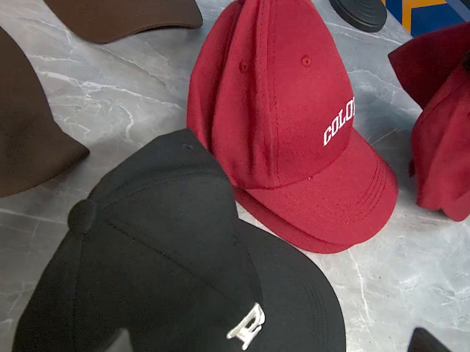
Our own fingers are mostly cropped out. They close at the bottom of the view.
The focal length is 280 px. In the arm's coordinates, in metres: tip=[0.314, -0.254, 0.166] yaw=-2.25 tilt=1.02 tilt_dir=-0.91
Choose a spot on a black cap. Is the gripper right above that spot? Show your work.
Black cap: pixel (224, 303)
Spot straight below the gripper: (224, 348)
Error right in the picture ≈ -0.006 m
Error up in the picture ≈ 0.021 m
Picture right, in the arm's axes = (cos(yaw), sin(yaw)) = (cos(-2.25), sin(-2.25)) = (-0.628, -0.778)
Picture up, in the arm's axes = (-sin(yaw), cos(yaw)) = (0.778, -0.628)
Move = error right · picture right + error up · picture up = -0.006 · (-0.628, -0.778) + 0.021 · (0.778, -0.628) = (0.020, -0.009) m
Goal = tip + move = (0.314, -0.254) + (0.020, -0.009) = (0.334, -0.263) m
Distance to move = √(0.020² + (-0.009)²) = 0.022 m
Lined up (within 0.02 m)? 0.022 ≥ 0.02, so no
